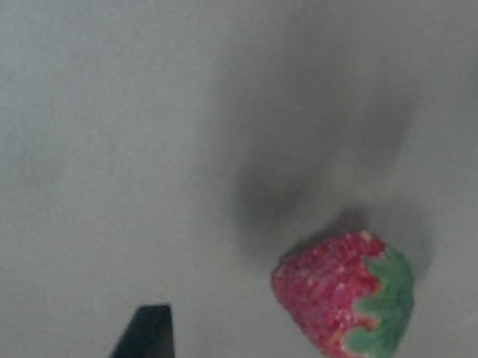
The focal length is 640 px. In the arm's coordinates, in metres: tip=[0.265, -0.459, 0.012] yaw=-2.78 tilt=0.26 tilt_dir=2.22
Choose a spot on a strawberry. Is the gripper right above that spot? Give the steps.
Strawberry: at (343, 289)
Where the gripper would land: (364, 316)
Offset right in the image ≈ -0.006 m
Offset up in the image ≈ 0.013 m
Image right, in the arm's axes = (cos(yaw), sin(yaw)) = (cos(-2.78), sin(-2.78)) = (-0.935, -0.354)
Image up, in the arm's axes = (-sin(yaw), cos(yaw)) = (0.354, -0.935)
Move = offset right × image right + offset up × image up = -0.006 × (-0.935, -0.354) + 0.013 × (0.354, -0.935) = (0.010, -0.010) m
Goal = tip + move = (0.265, -0.459) + (0.010, -0.010) = (0.275, -0.469) m
Distance to move = √(0.010² + (-0.010)²) = 0.014 m
Lined up (within 0.02 m)? 0.014 < 0.02, so yes
